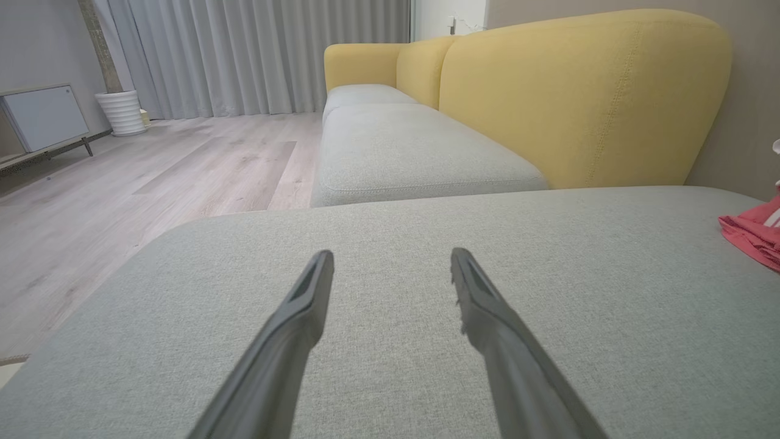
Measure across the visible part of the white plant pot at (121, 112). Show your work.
Real span ≈ 28.2 cm
Edges: (106, 116), (139, 108)
Span in pixels = sqrt((139 - 106)^2 + (116 - 108)^2) = 34 px
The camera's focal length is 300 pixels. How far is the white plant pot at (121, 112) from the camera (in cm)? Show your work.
Depth = focal length * real span / span in pixels = 300 * 28.2 / 34 = 248.8 cm
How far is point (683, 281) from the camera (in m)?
0.289
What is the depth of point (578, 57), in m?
0.649
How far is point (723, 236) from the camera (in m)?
0.364
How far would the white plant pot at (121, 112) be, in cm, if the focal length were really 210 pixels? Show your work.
Depth = focal length * real span / span in pixels = 210 * 28.2 / 34 = 174.2 cm
